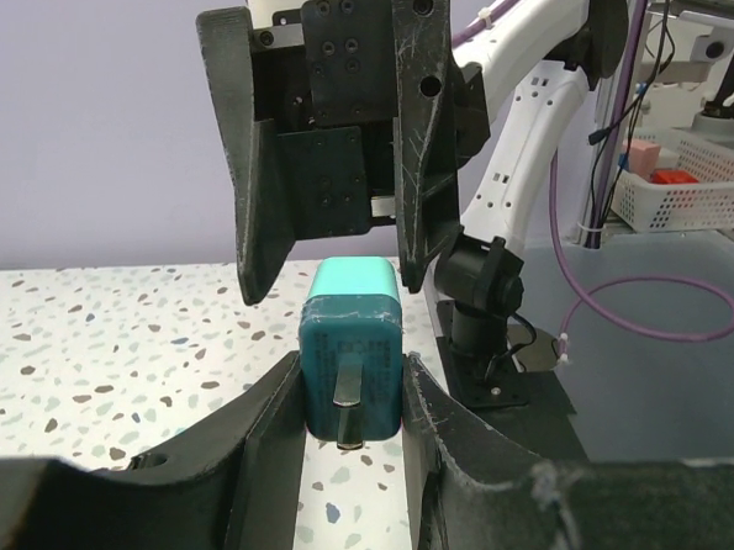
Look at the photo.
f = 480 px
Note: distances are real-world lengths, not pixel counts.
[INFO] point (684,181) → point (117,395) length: 104.1 cm.
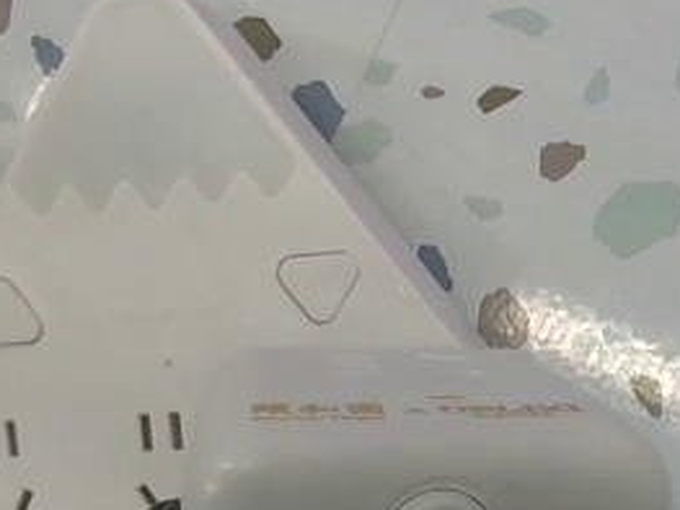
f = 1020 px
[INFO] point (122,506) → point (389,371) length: 9.2 cm.
